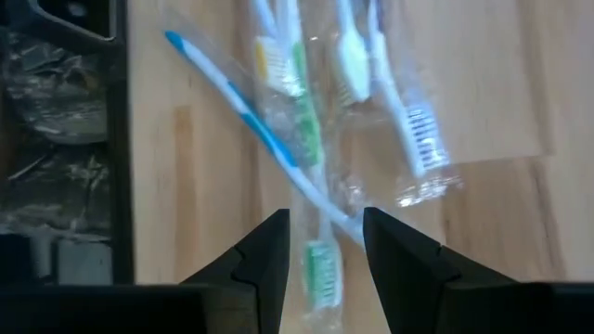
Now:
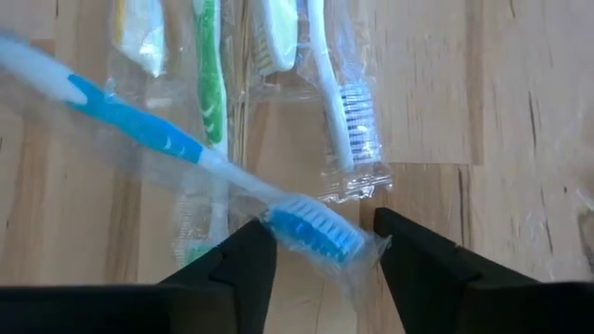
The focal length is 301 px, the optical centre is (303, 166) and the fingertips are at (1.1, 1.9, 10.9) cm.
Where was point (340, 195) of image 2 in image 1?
[417, 196]
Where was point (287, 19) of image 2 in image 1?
[360, 58]
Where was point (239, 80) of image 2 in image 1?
[327, 111]
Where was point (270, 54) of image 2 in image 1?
[348, 90]
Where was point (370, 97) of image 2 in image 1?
[432, 113]
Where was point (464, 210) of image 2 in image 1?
[543, 200]
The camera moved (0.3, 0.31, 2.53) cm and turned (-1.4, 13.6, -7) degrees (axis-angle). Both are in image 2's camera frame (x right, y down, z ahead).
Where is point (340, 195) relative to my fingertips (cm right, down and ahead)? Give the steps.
Same point in image 1: (417, 196)
Lens distortion: small
Without the rotation = (417, 196) rotated by (1.4, -13.6, 7) degrees = (337, 196)
Parallax in x = 337 − 340 = -3 px, too small to triangulate
Estimated depth ≈ 10.8 cm
Right of the camera = (x − centre x) × depth / focal length = (340 − 303) × 10.8 / 301 = 1.3 cm
Down from the camera = (y − centre y) × depth / focal length = (195 − 166) × 10.8 / 301 = 1.0 cm
From the fingertips = (right, down, depth) − fingertips = (1.3, 1.0, 10.8) − (1.1, 1.9, 10.9) = (0.2, -0.9, -0.1) cm
Between the fingers? yes
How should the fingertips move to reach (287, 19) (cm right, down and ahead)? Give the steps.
Same point in image 1: (360, 58)
Lens distortion: small
Without the rotation = (360, 58) rotated by (1.4, -13.6, 7) degrees = (301, 55)
Parallax in y = 55 − 19 = 36 px
Pixels from centre = 55 − 166 = -111 px
Depth = (focal length × move down − pixels from centre × move ahead) / parallax = (301 × 0.31 − (-111) × 2.53) / 36 = (93.31 − (-280.83)) / 36 = 374.14 / 36 = 10.4 cm
Right of the camera = (x − centre x) × depth / focal length = (287 − 303) × 10.4 / 301 = -0.6 cm
Down from the camera = (y − centre y) × depth / focal length = (19 − 166) × 10.4 / 301 = -5.1 cm
From the fingertips = (right, down, depth) − fingertips = (-0.6, -5.1, 10.4) − (1.1, 1.9, 10.9) = (-1.7, -7.0, -0.5) cm
Between the fingers? no
